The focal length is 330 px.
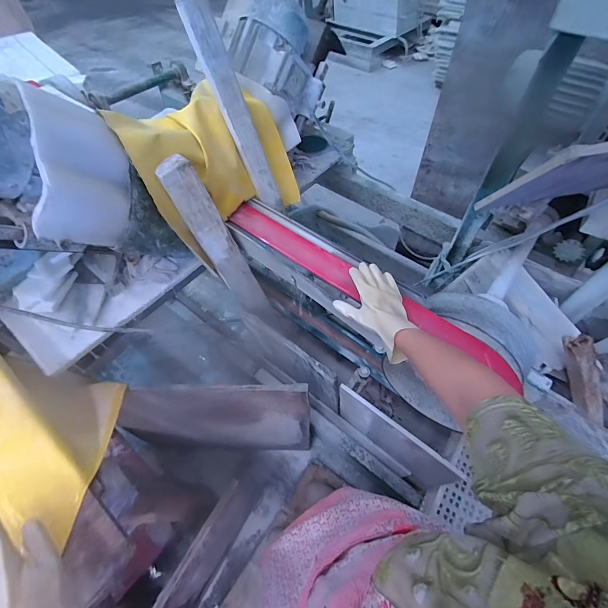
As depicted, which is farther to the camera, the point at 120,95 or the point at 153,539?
the point at 120,95

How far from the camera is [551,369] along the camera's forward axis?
92.7 centimetres

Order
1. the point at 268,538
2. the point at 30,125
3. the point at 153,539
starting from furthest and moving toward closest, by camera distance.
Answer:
the point at 268,538 > the point at 153,539 > the point at 30,125

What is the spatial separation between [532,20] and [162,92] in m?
1.73

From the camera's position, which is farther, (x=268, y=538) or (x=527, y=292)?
(x=268, y=538)

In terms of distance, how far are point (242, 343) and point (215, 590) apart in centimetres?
76.7

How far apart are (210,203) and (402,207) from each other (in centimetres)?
82.3

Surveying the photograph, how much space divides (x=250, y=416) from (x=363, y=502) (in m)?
0.36

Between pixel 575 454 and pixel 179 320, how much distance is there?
1.36 metres

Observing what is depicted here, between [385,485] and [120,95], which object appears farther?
[120,95]

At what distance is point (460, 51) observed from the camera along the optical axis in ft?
3.21

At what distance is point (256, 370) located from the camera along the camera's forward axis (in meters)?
1.27

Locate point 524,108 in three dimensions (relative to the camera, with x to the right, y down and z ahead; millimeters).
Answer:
(471, -418, 684)

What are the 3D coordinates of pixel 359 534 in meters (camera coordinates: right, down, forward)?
(0.085, 0.352, 0.503)

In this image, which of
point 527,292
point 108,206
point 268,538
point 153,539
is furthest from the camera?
point 268,538

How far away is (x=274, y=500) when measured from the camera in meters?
1.13

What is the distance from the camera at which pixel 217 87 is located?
0.65m

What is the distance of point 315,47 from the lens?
805mm

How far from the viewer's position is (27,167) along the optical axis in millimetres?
497

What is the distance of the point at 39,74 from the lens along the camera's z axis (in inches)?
67.82

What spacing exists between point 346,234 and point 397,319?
3.822 ft

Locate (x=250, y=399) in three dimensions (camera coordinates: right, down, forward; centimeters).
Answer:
(-12.5, 22.6, 78.0)

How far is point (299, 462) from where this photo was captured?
1.19 metres
